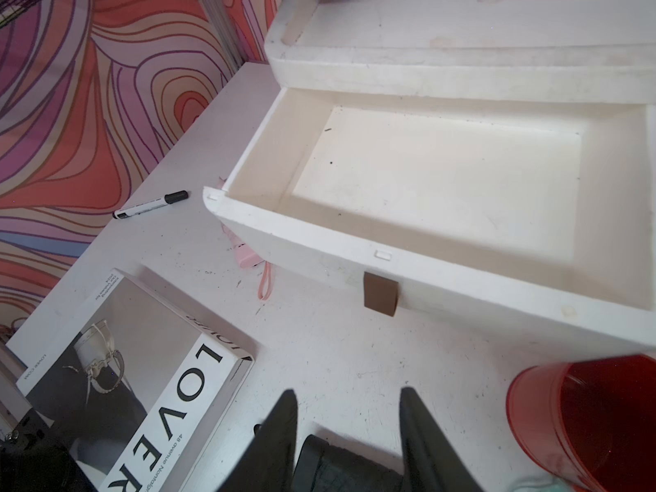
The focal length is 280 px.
In the plane at right angles to the fingers, the tool must move to align with the white plastic drawer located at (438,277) by 1.8 in to the right and 0.4 in up.
Along the tool axis, the white plastic drawer sits beyond the tool tip by 2.3 in.
